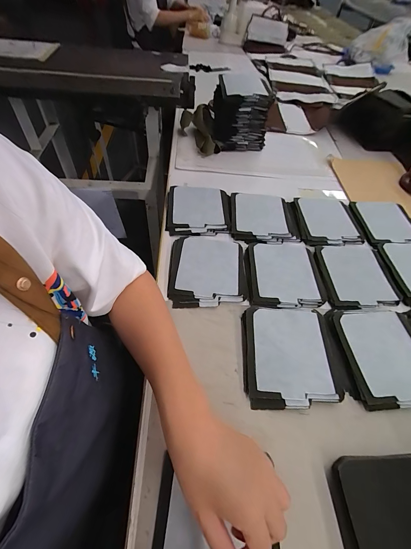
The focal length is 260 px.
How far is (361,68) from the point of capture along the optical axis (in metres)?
1.20

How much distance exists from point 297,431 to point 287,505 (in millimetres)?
100

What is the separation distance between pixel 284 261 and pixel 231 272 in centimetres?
10.7

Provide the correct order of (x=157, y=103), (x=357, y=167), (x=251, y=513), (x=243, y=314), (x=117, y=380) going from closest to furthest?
1. (x=251, y=513)
2. (x=117, y=380)
3. (x=243, y=314)
4. (x=157, y=103)
5. (x=357, y=167)

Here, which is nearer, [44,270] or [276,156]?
[44,270]

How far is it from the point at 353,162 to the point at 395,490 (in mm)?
770

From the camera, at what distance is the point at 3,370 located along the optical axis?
194 millimetres

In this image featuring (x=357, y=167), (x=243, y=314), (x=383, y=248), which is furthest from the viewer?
(x=357, y=167)

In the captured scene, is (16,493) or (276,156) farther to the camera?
(276,156)

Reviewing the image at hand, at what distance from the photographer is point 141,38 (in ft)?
4.76

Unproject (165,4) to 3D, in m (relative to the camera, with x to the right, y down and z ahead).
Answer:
(-0.218, -1.482, 1.436)

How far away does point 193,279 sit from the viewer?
1.498 ft

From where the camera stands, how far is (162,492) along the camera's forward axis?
0.952ft

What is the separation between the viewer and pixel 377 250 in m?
0.54

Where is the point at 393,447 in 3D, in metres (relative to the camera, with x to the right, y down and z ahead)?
(0.239, 0.220, 0.333)

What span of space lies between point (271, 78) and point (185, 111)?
22.60 inches

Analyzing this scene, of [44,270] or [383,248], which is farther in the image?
[383,248]

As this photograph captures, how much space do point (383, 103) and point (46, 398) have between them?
1044mm

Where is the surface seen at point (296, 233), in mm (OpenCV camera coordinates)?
(192, -87, 552)

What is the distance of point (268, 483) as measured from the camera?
9.19 inches

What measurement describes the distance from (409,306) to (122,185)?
2.512 feet

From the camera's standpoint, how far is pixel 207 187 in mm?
614

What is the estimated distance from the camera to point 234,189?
0.62 meters
